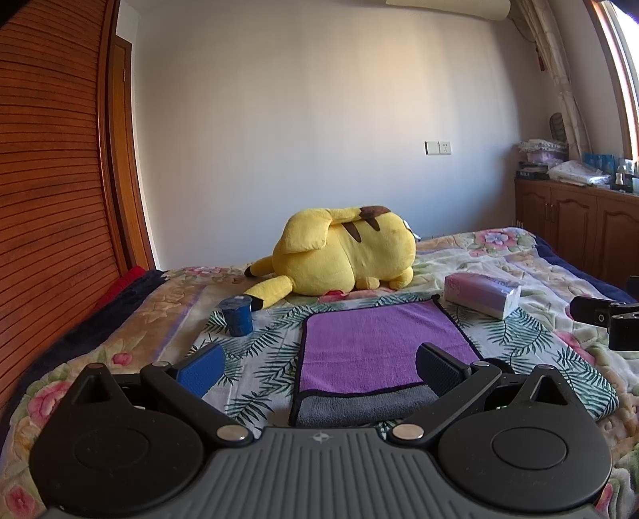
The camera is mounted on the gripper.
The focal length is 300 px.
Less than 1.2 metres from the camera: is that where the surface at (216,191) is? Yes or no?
no
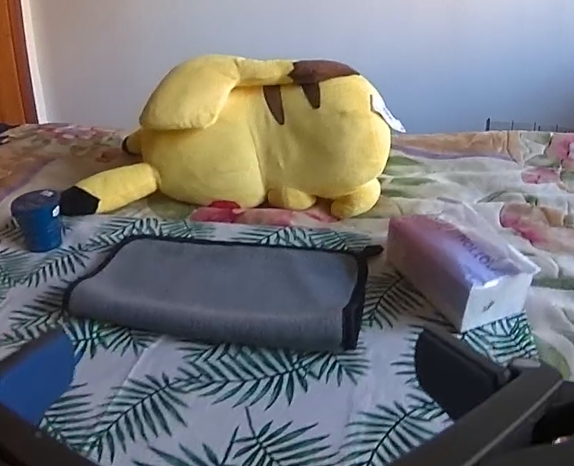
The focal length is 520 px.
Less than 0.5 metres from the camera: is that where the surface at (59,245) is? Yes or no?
no
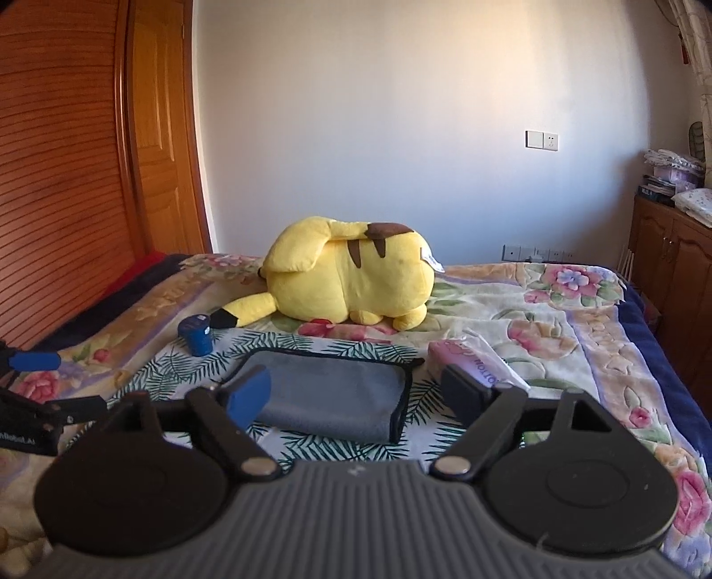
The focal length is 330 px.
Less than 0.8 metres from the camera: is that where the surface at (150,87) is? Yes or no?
no
